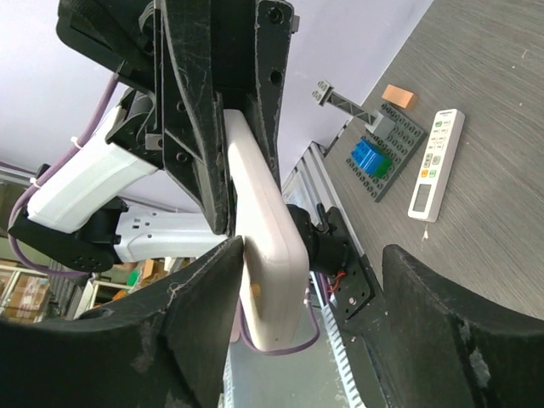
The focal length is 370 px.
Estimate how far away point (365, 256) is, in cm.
56.1
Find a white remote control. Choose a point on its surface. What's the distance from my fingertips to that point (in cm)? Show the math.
Where the fingertips would meet: at (311, 246), depth ≈ 14.9 cm
White remote control: at (426, 201), depth ≈ 46.4 cm
Ahead = object depth − fingertip depth = 46.4 − 14.9 = 31.5 cm
Right of the fingertips ≈ 13.8 cm
Down from the fingertips ≈ -2.1 cm
Distance = √(ahead² + right² + down²) = √(31.5² + 13.8² + (-2.1)²) = 34.5 cm
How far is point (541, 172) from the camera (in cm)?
37.3
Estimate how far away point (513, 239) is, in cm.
37.6
